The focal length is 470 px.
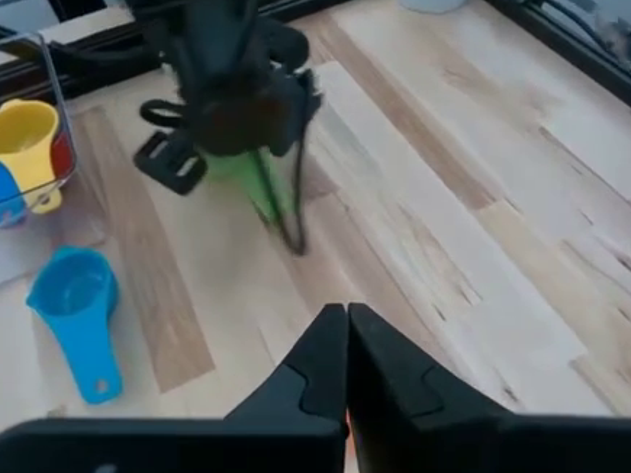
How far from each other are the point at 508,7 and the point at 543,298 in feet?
1.340

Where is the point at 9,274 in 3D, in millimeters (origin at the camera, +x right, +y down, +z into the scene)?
(-292, 37, 431)

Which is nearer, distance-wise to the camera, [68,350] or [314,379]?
[314,379]

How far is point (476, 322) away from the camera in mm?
378

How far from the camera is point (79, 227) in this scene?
0.459 metres

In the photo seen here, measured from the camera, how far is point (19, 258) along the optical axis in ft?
1.443

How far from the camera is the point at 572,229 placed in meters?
0.421

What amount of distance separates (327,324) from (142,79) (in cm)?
58.5

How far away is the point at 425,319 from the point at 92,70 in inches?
19.46

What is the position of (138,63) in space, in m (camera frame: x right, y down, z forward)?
(-0.224, -0.219, 0.584)

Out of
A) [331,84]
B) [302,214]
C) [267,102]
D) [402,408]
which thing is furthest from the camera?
[331,84]

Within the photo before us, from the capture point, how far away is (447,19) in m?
0.613

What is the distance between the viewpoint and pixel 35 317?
15.93 inches

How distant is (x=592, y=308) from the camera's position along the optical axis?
37.8 cm

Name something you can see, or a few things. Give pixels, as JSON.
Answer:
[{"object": "green cup", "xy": [257, 177]}]

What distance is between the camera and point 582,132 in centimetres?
48.6

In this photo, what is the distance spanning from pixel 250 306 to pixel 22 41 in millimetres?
396
